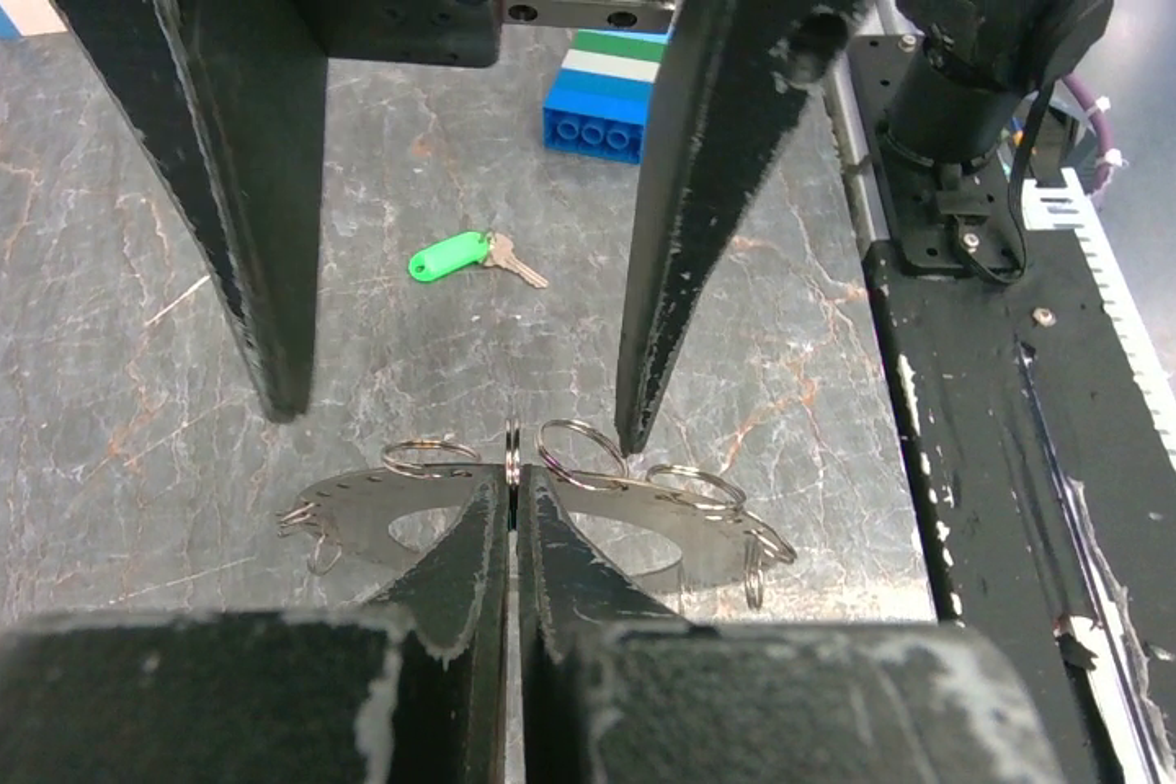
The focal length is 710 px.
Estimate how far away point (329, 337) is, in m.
0.395
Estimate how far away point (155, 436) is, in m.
0.372
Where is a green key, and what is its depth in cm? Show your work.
Location: (458, 252)
Edge pixels: (410, 272), (488, 240)
Apparent span = √((488 − 410)² + (272 − 240)²) = 84 px
Actual span ≈ 5.0 cm
Distance from the camera = focal length × actual span / apparent span = 710 × 5.0 / 84 = 42.3 cm
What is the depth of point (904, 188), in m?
0.410
